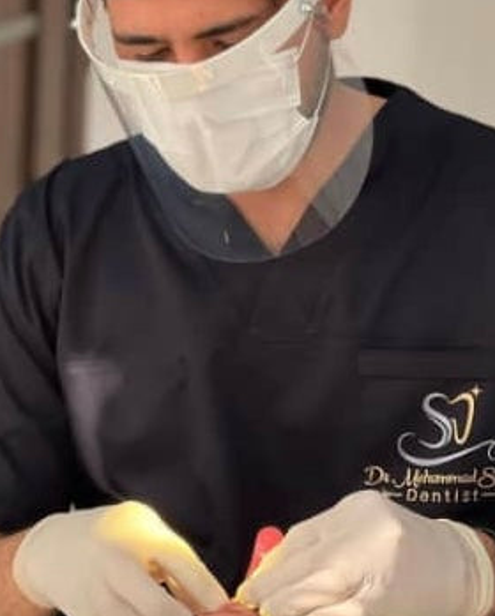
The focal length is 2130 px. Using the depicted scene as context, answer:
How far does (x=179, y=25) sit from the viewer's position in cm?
144

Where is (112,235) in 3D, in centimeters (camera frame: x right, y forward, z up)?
(-10, 160, 5)

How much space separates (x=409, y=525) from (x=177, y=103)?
0.33m

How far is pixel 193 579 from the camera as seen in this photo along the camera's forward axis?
1.41 meters

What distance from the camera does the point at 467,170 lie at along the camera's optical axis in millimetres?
1584

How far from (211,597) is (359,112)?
408 mm

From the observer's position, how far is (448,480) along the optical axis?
155 cm

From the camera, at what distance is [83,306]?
62.2 inches

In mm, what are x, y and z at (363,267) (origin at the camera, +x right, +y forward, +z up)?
(85, 1563, 30)

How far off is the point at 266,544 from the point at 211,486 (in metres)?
0.13

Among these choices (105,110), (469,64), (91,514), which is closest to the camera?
(91,514)

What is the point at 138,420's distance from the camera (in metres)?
1.57

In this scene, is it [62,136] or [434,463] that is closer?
[434,463]

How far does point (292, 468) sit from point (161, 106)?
0.94ft

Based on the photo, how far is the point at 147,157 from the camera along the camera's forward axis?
1.57 m

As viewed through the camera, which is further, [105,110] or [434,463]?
[105,110]

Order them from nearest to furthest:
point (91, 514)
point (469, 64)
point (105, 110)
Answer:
point (91, 514) → point (469, 64) → point (105, 110)

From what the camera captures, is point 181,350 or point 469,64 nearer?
point 181,350

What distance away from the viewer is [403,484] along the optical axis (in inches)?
61.0

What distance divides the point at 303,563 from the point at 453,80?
1.65 m

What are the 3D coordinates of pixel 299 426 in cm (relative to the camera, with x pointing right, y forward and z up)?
(4, 155, -9)

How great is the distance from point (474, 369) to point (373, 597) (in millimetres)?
235

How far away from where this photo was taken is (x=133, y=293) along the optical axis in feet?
5.18
